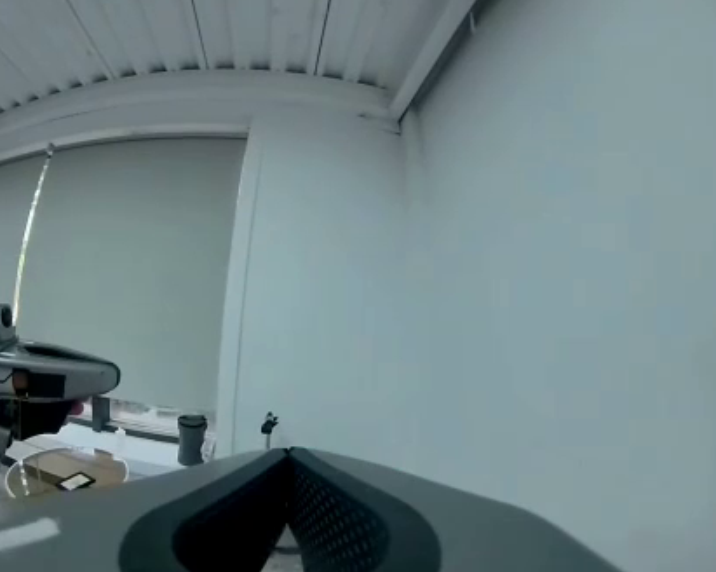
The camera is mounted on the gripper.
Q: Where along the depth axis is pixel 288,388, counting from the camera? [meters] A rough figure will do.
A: 1.3 m
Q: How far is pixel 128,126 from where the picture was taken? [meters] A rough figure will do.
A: 1.4 m
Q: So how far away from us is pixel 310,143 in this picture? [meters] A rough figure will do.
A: 1.6 m
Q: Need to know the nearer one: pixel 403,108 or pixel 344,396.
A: Pixel 344,396
